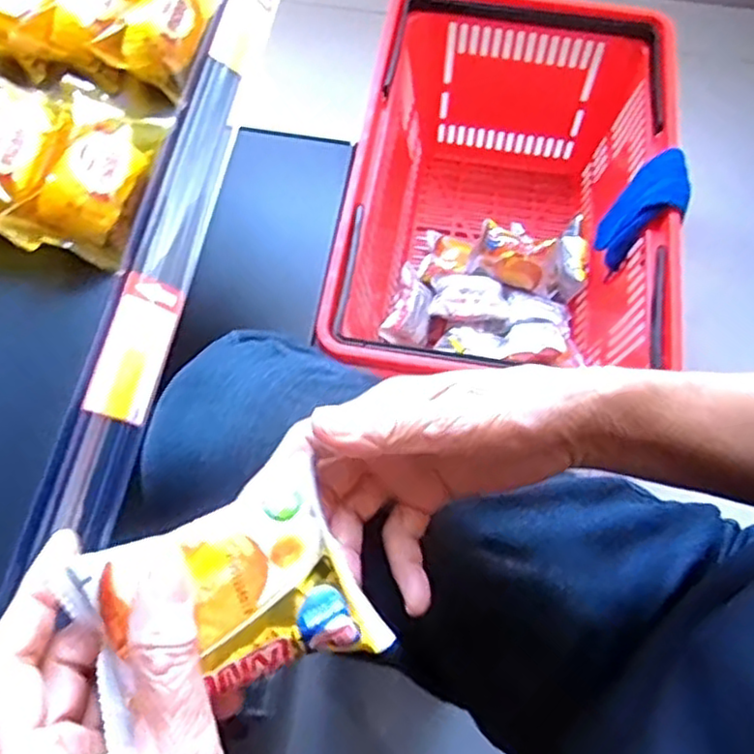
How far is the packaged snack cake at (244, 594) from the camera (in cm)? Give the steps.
Endpoints: (104, 741), (394, 633)
Real size ≈ 11.9 cm
Apparent size = √((394 − 104)² + (741 − 633)²) = 309 px
Focal length ≈ 700 px
Depth = focal length × real size ÷ apparent size = 700 × 11.9 ÷ 309 = 27.0 cm
